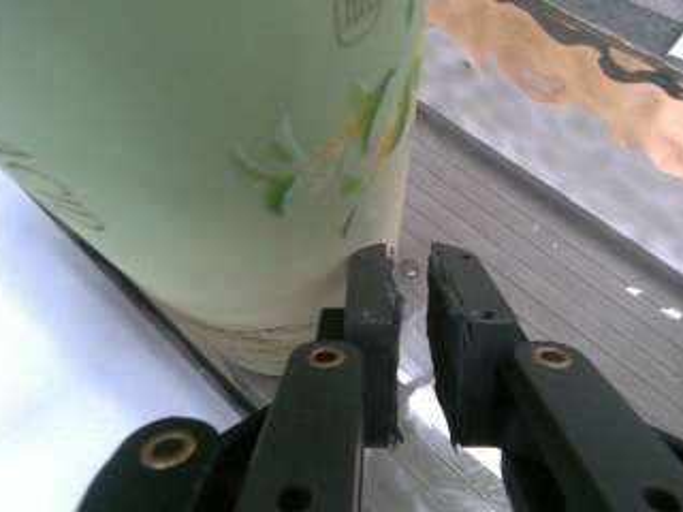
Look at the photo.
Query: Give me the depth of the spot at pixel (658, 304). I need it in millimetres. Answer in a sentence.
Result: The distance from the camera to the spot at pixel (658, 304) is 176 millimetres.
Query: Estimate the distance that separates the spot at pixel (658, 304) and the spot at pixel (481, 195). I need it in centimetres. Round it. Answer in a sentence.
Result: The estimated distance from the spot at pixel (481, 195) to the spot at pixel (658, 304) is 8 centimetres.
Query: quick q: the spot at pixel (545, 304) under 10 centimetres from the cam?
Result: no
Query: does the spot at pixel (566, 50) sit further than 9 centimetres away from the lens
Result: yes
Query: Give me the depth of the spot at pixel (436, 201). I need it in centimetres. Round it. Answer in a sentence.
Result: Measured from the camera, the spot at pixel (436, 201) is 20 centimetres away.
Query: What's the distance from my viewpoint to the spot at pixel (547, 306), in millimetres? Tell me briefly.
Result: The spot at pixel (547, 306) sits 179 millimetres from the camera.
